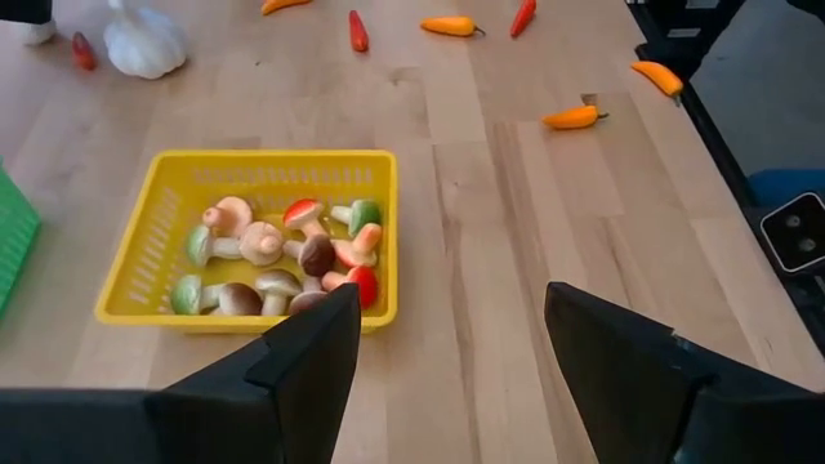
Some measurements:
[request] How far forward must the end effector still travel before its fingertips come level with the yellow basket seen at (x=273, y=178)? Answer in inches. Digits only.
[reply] 6.8
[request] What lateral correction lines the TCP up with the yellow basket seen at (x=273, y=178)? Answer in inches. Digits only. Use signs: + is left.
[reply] 4.1
